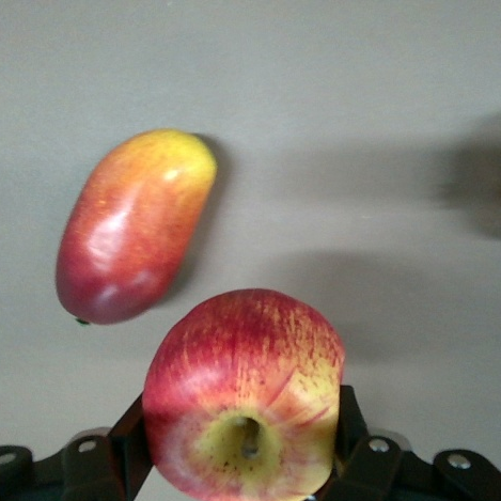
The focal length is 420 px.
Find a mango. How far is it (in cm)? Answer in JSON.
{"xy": [132, 231], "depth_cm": 20.7}
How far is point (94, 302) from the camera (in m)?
0.22
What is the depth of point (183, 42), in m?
0.24
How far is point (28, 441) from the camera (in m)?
0.30
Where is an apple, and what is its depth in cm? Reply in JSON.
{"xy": [244, 410], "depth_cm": 12.5}
